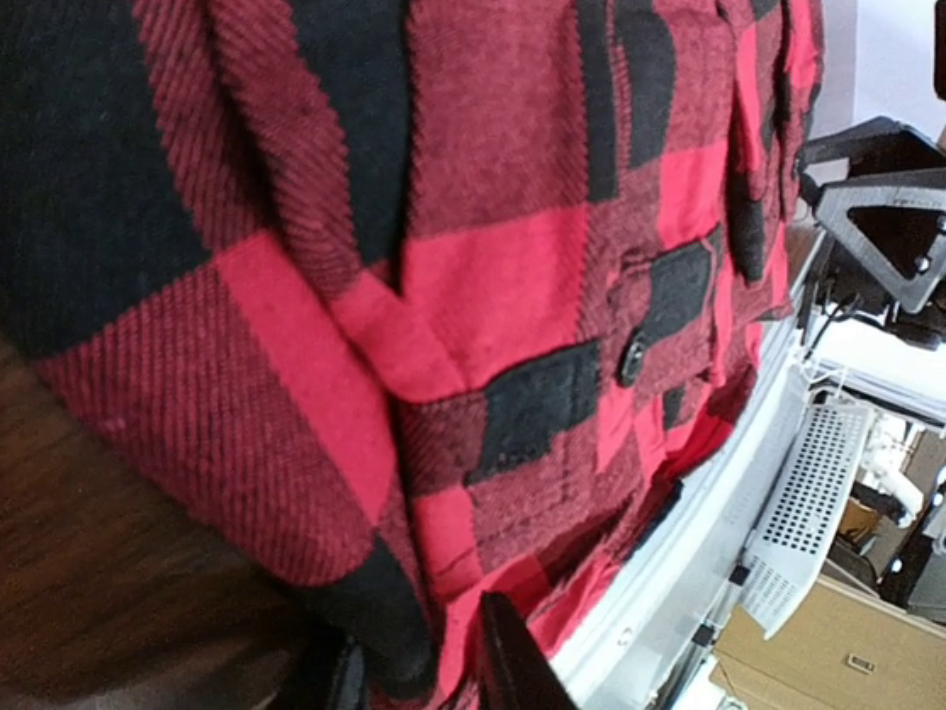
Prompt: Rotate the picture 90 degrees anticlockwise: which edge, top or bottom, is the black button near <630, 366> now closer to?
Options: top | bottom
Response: top

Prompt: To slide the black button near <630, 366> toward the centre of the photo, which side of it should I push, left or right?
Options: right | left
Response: right

